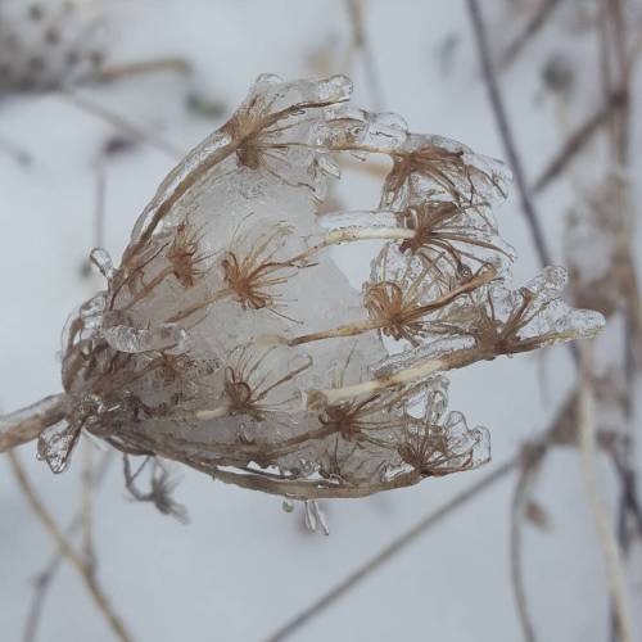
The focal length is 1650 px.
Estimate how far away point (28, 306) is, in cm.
23.1
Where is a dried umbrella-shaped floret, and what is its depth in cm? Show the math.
Location: (294, 319)
Edge pixels: (40, 442), (502, 242)
Span in the image = √((502 − 40)² + (442 − 242)²) = 503 px
Actual span ≈ 4.8 cm
Depth = focal length × actual span ÷ span in the image = 1650 × 4.8 ÷ 503 = 15.7 cm
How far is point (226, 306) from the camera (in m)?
0.156
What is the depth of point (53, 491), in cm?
22.3
